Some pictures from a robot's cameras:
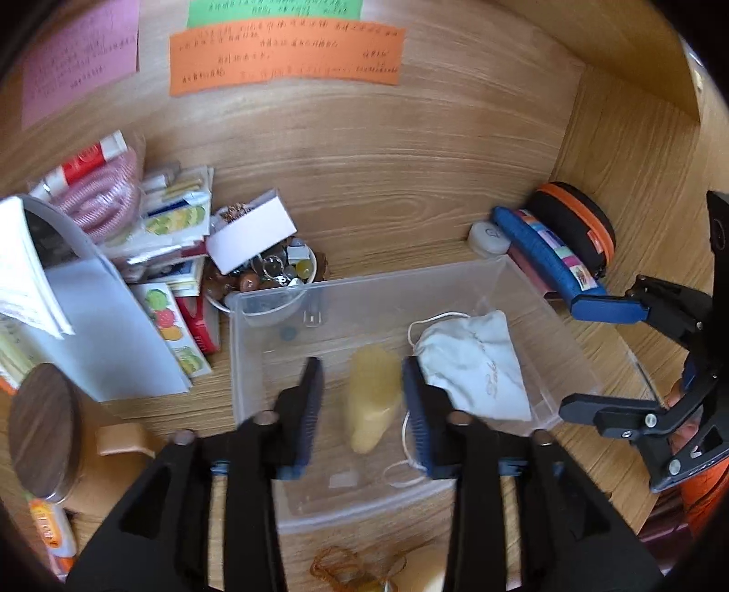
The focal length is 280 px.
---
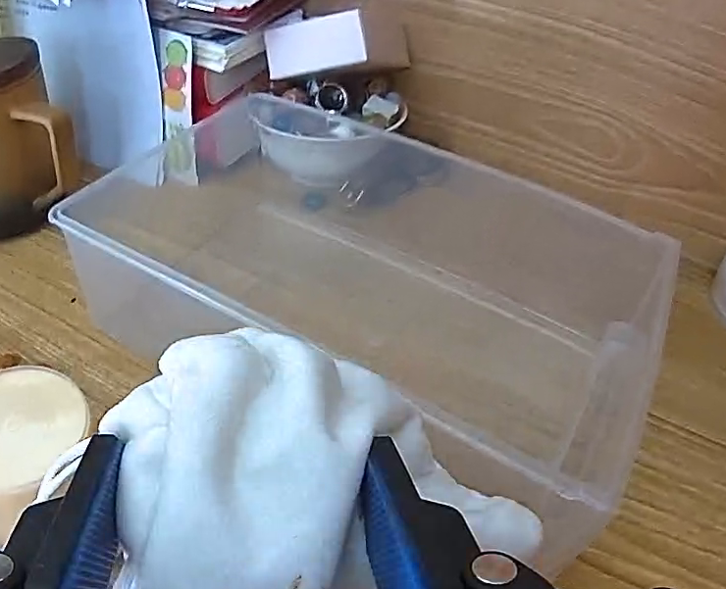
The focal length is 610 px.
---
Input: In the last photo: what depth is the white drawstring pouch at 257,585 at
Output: approximately 3.6 inches
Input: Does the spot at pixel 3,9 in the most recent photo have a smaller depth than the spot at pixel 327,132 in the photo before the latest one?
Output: no
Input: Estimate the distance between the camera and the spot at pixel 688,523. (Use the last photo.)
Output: approximately 9.6 inches
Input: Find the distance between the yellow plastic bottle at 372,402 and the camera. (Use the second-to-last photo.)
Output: approximately 4.6 inches
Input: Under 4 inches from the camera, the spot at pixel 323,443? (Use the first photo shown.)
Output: no
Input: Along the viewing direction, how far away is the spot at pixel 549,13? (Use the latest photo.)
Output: approximately 13.7 inches
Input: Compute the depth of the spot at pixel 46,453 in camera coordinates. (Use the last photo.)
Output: approximately 6.5 inches
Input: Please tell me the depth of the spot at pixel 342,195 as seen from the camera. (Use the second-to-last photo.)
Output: approximately 11.3 inches
